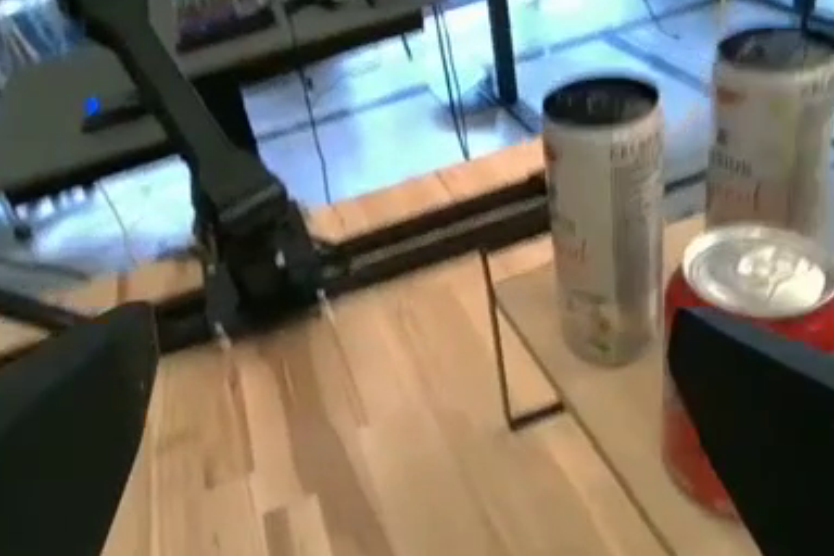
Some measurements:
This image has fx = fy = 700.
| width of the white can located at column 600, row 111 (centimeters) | 5.1 |
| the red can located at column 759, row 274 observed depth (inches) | 10.5 |
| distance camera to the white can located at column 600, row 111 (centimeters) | 32.9 |
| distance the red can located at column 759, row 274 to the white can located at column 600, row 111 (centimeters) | 10.2 |
